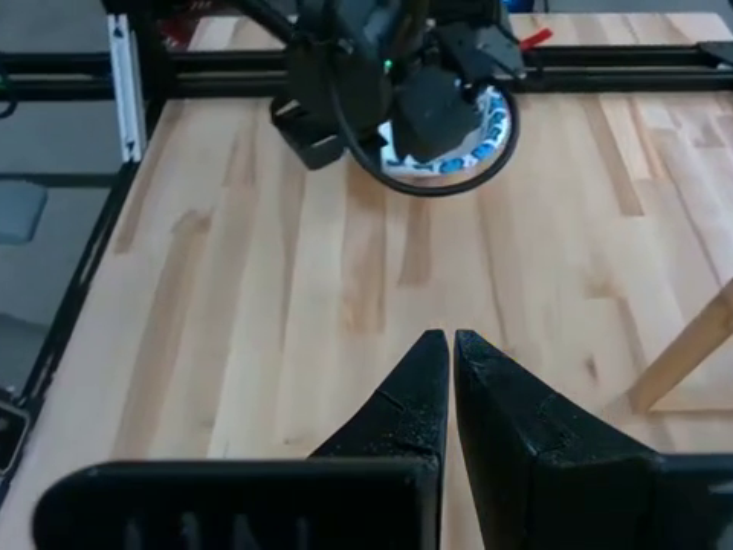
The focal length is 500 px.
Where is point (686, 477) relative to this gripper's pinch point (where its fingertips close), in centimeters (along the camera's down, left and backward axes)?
(-0.4, -0.3, 7.5)

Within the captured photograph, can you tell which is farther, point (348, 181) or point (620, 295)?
point (348, 181)

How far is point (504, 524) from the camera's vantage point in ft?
0.231

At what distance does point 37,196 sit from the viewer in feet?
1.986

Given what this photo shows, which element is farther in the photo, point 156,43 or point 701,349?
point 156,43

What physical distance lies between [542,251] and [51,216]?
0.533 metres

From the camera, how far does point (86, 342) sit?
0.455m

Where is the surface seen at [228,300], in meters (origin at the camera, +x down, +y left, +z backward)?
(0.023, 0.126, -0.471)

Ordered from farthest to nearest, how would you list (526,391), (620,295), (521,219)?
1. (521,219)
2. (620,295)
3. (526,391)

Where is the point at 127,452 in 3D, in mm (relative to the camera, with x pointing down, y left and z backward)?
(137, 183, -397)

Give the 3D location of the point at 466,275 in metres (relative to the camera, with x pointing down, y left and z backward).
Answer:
(0.001, -0.096, -0.466)

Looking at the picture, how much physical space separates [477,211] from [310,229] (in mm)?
172

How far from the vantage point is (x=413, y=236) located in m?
0.498

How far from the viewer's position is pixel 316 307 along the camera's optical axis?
1.503 feet

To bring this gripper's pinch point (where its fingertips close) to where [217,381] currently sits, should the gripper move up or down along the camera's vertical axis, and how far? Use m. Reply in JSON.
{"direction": "down", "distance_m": 0.070}

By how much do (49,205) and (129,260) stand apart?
0.163 meters

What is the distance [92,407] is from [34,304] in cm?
16.4

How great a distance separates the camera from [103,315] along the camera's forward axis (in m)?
0.471

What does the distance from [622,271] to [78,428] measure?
491 millimetres

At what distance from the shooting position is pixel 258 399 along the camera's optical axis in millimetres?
413

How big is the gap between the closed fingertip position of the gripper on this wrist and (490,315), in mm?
346

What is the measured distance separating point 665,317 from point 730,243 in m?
0.125

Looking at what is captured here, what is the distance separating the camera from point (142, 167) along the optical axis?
1.906 ft

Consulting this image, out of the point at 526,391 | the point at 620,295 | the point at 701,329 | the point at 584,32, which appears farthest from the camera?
the point at 584,32

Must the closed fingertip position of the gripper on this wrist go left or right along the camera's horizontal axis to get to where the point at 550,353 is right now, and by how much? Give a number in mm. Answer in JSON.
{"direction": "right", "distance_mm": 139}

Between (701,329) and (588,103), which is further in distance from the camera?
(588,103)

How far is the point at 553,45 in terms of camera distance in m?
0.638
